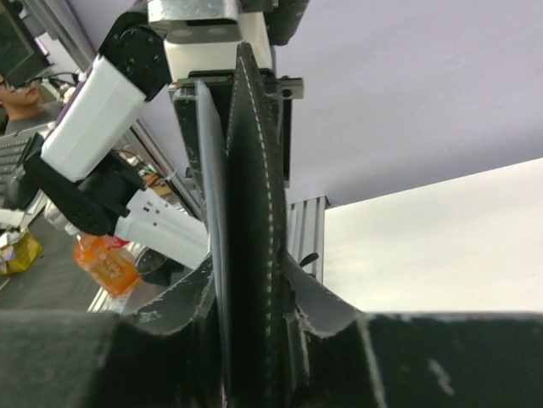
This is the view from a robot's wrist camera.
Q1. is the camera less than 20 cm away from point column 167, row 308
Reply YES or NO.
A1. YES.

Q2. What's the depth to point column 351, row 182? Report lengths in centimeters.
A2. About 77.6 cm.

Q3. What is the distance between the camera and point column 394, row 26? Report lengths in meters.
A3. Close to 0.569 m.

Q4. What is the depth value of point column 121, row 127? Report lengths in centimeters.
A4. That's 35.5 cm.

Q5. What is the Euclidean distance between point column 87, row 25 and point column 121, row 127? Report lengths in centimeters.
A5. 39.8 cm

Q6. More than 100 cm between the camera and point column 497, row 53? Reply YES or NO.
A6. NO.

